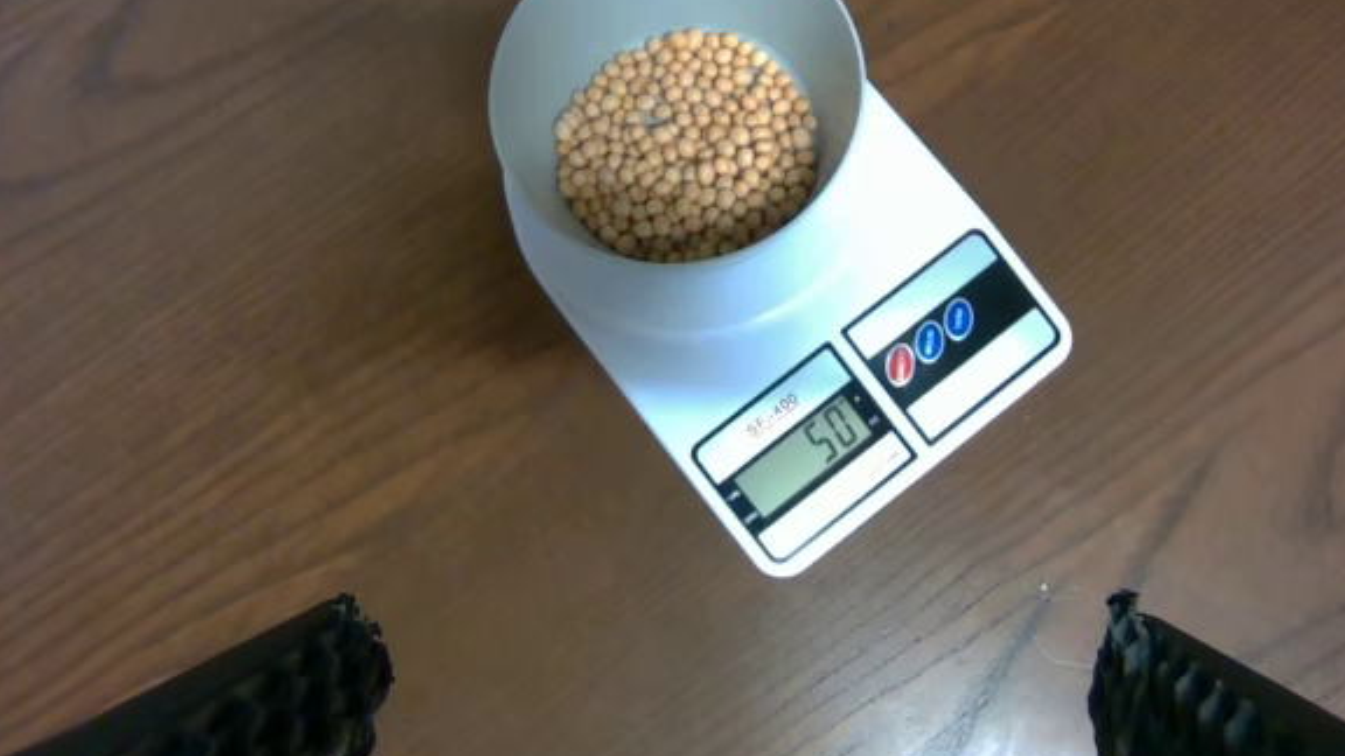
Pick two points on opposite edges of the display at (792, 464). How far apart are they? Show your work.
Physical size ≈ 5.2 cm
Edges: (750, 498), (859, 413)
Size in pixels = √((859 - 750)² + (498 - 413)²) = 138 px
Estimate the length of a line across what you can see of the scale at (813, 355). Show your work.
Physical size ≈ 15.1 cm
Edges: (582, 340), (894, 110)
Size in pixels = √((894 - 582)² + (340 - 110)²) = 388 px
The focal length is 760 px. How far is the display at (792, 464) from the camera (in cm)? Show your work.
Distance from the camera = focal length × physical size / size in pixels = 760 × 5.2 / 138 = 28.6 cm
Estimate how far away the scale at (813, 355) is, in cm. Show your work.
Distance from the camera = focal length × physical size / size in pixels = 760 × 15.1 / 388 = 29.6 cm
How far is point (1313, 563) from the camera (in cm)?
28.9
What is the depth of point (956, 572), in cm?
29.4
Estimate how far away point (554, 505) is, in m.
0.303
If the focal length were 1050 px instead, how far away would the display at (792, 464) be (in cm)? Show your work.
Distance from the camera = focal length × physical size / size in pixels = 1050 × 5.2 / 138 = 39.6 cm
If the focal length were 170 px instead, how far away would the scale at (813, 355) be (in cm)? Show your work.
Distance from the camera = focal length × physical size / size in pixels = 170 × 15.1 / 388 = 6.6 cm
